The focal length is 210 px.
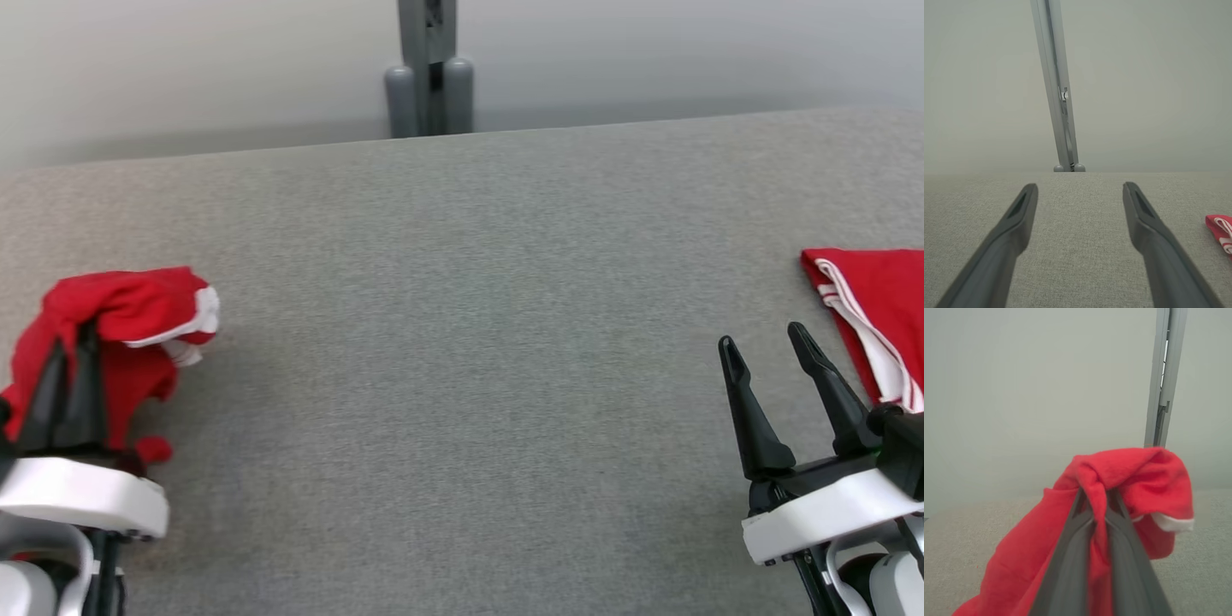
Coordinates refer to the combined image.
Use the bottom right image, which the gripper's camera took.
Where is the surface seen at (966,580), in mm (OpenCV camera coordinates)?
(-145, 155, 275)

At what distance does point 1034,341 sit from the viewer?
1.829 feet

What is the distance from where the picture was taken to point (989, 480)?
2.479 ft

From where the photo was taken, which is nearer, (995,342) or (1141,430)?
(995,342)

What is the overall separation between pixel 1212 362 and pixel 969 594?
28.63 inches

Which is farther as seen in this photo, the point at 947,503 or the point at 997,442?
the point at 947,503

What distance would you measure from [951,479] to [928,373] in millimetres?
343

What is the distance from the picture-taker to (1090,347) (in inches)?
21.77

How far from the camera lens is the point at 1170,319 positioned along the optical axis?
0.53m

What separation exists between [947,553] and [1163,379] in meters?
0.64

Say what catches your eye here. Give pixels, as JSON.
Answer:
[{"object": "garment", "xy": [1126, 475]}]

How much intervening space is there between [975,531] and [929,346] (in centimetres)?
51.5

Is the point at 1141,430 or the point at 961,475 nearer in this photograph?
the point at 1141,430

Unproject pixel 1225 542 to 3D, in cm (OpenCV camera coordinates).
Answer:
(22.3, 12.2, 28.4)

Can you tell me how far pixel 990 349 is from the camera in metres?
0.57

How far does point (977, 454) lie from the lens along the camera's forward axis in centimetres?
71.3

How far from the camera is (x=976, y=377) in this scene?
607mm

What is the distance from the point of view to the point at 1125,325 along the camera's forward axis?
523 millimetres
